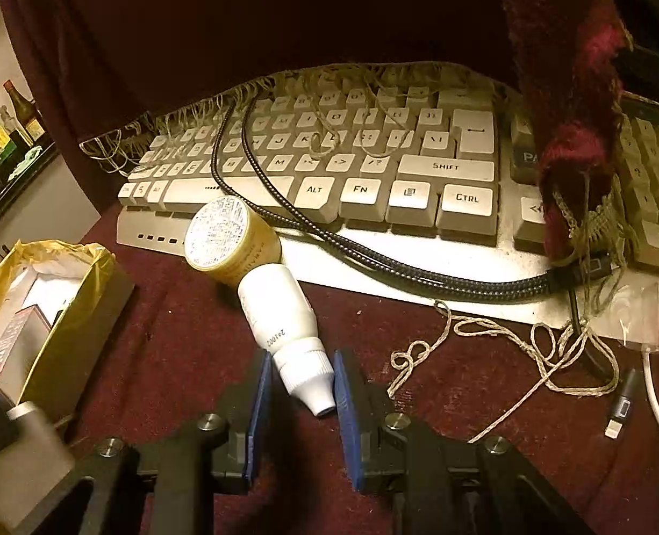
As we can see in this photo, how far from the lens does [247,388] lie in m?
0.093

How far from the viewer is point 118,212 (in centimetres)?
26.6

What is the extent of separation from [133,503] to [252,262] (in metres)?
0.111

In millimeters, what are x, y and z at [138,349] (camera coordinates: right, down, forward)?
(-106, 46, 159)

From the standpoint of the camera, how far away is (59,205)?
0.702 m

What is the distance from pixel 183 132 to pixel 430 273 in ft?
0.751

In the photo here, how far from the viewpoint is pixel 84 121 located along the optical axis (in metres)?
0.227

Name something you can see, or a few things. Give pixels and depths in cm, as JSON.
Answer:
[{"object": "keyboard", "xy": [371, 178], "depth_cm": 15.3}, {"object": "maroon cloth", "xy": [188, 327], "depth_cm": 16.0}, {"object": "white bottle", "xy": [285, 327], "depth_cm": 12.0}]

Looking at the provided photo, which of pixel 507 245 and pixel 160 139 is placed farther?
pixel 160 139

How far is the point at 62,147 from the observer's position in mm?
237

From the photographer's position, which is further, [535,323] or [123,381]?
[123,381]

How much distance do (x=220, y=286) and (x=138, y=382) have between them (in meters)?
0.070

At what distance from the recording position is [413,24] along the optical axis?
155 millimetres

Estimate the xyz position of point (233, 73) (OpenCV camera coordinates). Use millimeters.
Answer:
(-70, -148, 213)

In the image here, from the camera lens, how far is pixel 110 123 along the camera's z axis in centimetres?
24.3

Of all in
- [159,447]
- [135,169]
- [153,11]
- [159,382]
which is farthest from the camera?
[135,169]

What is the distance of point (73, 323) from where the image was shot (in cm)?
14.2

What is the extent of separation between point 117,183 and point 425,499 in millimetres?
343
